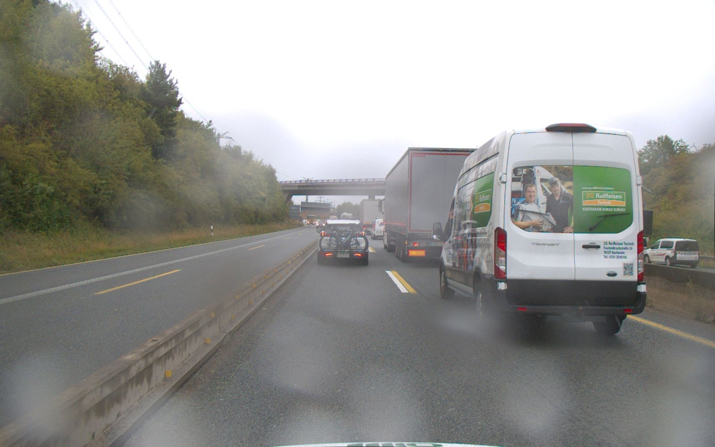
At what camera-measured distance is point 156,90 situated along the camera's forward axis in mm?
52831

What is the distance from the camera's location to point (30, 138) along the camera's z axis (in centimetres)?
2641

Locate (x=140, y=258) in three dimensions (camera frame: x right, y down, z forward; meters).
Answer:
(-8.44, 1.39, 22.81)

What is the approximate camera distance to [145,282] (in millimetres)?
14397

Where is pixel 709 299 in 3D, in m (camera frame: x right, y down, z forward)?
(5.97, 1.31, 10.35)

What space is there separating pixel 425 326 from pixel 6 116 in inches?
1040

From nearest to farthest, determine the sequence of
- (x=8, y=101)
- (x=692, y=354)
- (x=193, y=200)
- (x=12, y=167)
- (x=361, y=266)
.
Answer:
(x=692, y=354) < (x=361, y=266) < (x=12, y=167) < (x=8, y=101) < (x=193, y=200)

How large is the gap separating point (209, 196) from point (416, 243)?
128 ft

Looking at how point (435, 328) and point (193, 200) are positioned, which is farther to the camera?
point (193, 200)

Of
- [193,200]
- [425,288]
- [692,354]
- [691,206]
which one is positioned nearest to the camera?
[692,354]

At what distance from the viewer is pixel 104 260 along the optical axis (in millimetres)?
21478

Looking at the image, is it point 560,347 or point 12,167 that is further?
point 12,167

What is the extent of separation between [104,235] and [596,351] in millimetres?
28021

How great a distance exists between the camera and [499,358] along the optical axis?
722cm

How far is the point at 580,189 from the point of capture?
24.9 feet

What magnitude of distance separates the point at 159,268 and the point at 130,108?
2734cm

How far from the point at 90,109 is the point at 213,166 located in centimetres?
3498

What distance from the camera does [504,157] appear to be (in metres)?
7.91

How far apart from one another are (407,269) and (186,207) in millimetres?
25765

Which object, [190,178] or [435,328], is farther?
[190,178]

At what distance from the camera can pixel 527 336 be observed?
7432 millimetres

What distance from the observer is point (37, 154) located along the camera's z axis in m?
24.6

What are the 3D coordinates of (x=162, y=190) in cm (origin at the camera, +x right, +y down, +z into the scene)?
(-1261, -174, 3768)
